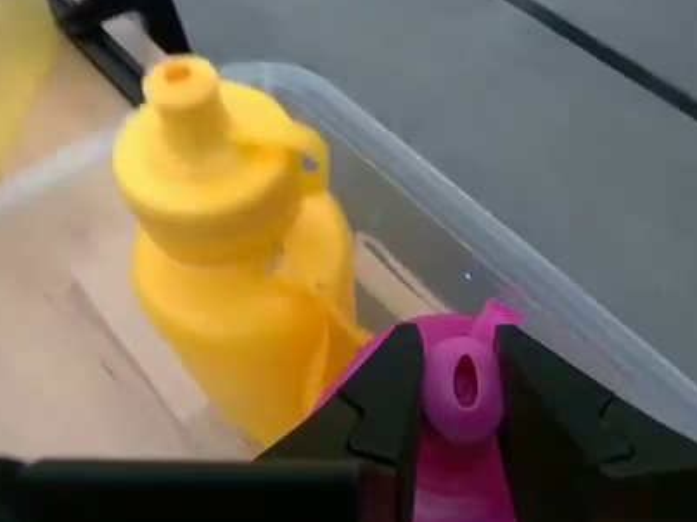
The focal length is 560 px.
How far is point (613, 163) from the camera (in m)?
1.535
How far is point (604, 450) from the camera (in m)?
0.061
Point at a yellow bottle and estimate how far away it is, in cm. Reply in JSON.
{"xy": [242, 249], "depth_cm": 15.1}
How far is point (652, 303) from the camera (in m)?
1.313
